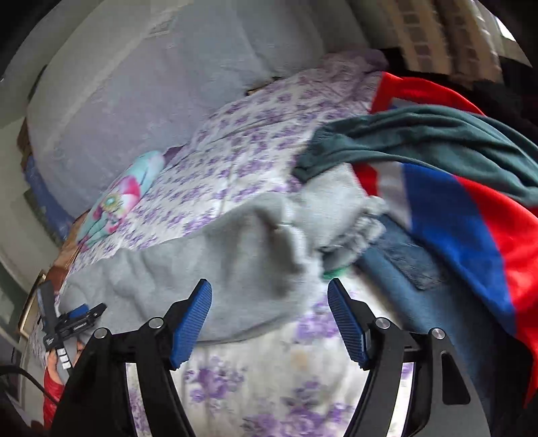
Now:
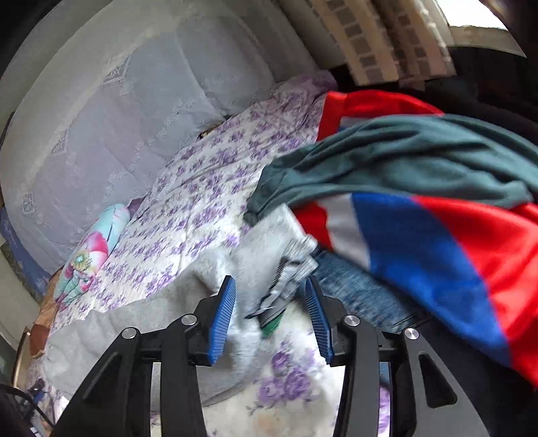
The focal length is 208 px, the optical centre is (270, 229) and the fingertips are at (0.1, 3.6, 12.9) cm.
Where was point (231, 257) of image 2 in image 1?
[294, 199]
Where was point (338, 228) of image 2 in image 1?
[387, 189]
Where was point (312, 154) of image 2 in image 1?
[366, 124]
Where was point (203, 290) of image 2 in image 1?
[264, 227]
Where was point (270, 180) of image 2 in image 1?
[323, 141]
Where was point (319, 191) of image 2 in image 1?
[374, 156]
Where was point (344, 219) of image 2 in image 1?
[392, 182]
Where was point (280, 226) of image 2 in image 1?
[346, 179]
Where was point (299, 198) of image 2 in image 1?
[354, 160]
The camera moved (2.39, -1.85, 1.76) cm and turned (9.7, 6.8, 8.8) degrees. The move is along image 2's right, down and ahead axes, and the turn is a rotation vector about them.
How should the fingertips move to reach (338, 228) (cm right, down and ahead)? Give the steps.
In image 1: (387, 189)
Lens distortion: too large to triangulate
Depth by eye ≈ 14.6 cm
Right of the camera ≈ 5.0 cm
Down from the camera ≈ -0.1 cm
From the fingertips = (right, down, depth) - fingertips = (5.0, -0.1, 14.6) - (0.1, 3.6, 12.9) = (4.9, -3.7, 1.7) cm
Is that point where the fingertips would close? no
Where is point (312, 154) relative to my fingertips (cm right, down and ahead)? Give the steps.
In image 1: (366, 124)
Lens distortion: too large to triangulate
Depth by eye ≈ 23.5 cm
Right of the camera ≈ 5.1 cm
Down from the camera ≈ -9.0 cm
From the fingertips = (right, down, depth) - fingertips = (5.1, -9.0, 23.5) - (0.1, 3.6, 12.9) = (5.0, -12.6, 10.6) cm
Is that point where the fingertips would close? no
